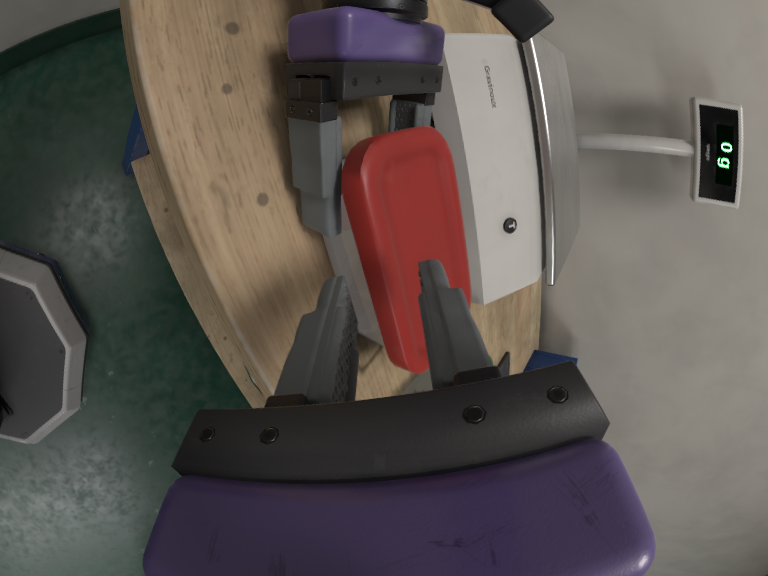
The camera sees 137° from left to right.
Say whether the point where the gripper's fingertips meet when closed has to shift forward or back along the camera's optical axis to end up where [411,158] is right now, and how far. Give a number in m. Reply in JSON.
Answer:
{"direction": "forward", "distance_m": 0.034}

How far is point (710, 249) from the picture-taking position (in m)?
0.407

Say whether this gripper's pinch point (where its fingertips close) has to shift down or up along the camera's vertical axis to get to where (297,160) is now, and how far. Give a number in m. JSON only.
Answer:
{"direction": "up", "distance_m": 0.077}

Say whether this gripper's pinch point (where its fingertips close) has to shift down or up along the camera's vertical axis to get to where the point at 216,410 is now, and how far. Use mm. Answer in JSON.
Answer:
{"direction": "down", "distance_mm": 29}

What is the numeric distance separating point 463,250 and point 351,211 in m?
0.110

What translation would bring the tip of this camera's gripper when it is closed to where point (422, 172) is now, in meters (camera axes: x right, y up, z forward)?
(0.024, 0.078, 0.045)

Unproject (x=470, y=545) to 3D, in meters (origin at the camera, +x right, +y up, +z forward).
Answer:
(0.013, -0.037, 0.035)

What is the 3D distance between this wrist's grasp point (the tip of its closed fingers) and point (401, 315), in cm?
4.8

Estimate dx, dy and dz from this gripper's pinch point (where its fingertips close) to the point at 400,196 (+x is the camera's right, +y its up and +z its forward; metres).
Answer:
(0.009, 0.057, 0.032)

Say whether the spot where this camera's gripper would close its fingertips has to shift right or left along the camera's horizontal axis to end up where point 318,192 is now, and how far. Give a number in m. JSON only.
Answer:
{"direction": "left", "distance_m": 0.038}

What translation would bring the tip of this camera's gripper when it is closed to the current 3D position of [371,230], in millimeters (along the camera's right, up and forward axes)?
(-8, 33, 16)

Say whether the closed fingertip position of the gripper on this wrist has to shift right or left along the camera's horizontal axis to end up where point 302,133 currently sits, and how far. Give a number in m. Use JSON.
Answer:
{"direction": "left", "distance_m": 0.045}

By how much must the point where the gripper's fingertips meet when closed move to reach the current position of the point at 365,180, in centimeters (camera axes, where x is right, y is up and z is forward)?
(-1.1, 5.8, 0.5)

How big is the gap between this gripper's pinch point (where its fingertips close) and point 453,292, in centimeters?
4.6

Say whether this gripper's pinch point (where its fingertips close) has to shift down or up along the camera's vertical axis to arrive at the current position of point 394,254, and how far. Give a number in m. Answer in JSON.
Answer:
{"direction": "up", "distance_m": 0.022}

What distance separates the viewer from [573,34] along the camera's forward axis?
15.67 inches

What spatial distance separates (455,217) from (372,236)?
8.7cm

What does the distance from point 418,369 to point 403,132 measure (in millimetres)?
159

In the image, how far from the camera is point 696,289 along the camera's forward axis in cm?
46.1

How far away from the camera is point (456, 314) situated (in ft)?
0.339
